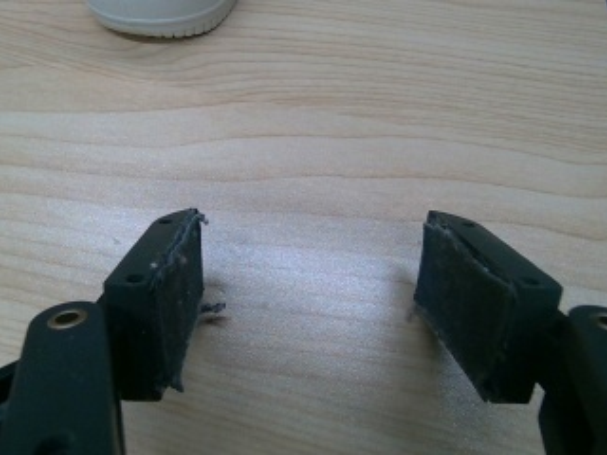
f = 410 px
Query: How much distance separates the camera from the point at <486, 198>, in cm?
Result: It's roughly 12.5 cm from the lens.
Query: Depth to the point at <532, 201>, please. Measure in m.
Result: Estimated at 0.126 m.
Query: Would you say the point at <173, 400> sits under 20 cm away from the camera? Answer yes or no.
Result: yes
